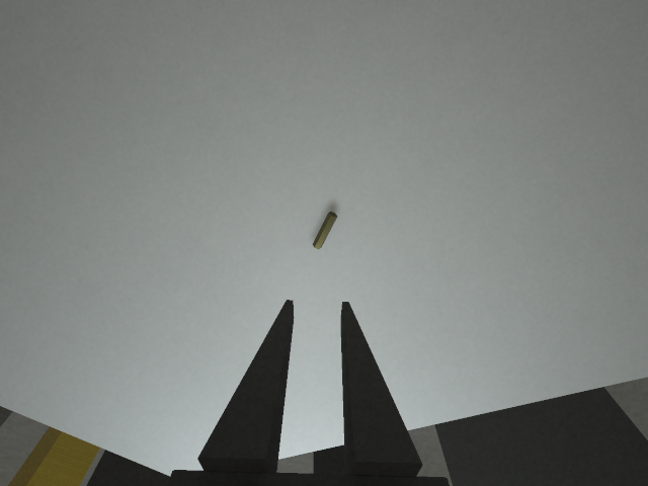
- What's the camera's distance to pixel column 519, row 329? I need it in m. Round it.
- 0.34 m
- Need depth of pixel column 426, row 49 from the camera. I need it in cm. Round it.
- 18 cm
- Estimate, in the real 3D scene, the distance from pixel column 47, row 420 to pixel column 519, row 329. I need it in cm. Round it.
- 70 cm
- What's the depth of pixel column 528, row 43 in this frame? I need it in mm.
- 177 mm
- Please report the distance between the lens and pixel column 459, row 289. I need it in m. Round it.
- 0.30 m
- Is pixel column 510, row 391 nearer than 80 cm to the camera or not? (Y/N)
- Y
